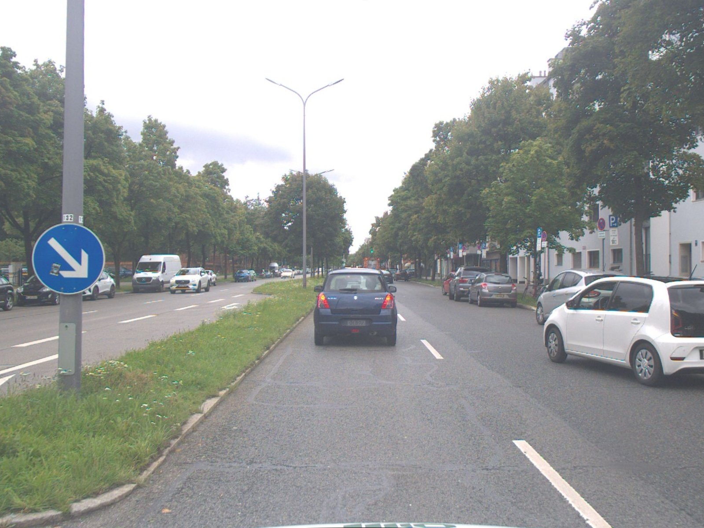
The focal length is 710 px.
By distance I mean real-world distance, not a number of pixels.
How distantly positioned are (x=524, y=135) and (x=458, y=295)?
9.36 metres

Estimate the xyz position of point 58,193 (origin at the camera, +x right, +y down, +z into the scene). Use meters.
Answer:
(-14.97, -3.43, 36.39)

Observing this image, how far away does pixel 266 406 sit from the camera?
7986 mm

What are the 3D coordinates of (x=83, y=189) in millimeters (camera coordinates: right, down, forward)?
(-13532, -3571, 35980)

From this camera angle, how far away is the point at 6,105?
29601mm

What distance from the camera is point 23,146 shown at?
1203 inches

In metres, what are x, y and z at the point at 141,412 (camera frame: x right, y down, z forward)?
(-1.79, 1.20, 6.09)

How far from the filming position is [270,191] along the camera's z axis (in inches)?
2344

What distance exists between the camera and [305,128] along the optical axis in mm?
36075

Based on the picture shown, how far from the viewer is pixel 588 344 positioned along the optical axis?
11.1 m

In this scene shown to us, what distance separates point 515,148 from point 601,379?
29.2 metres

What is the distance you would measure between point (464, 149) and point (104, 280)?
34736 mm

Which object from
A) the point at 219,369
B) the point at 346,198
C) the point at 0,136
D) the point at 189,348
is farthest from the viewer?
the point at 346,198

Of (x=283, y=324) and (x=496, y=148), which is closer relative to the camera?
(x=283, y=324)

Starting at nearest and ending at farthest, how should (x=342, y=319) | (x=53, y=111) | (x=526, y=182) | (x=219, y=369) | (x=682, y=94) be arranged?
(x=219, y=369) → (x=342, y=319) → (x=682, y=94) → (x=526, y=182) → (x=53, y=111)

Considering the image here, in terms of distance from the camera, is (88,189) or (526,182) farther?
(88,189)

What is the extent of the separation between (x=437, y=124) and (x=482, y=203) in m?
17.8

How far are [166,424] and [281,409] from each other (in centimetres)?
187

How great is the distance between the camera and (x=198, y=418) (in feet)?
22.7

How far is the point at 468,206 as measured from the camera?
4343 cm

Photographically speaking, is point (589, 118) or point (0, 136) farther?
point (0, 136)

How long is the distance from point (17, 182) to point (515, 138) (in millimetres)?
24645

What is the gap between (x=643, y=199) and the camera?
68.8ft
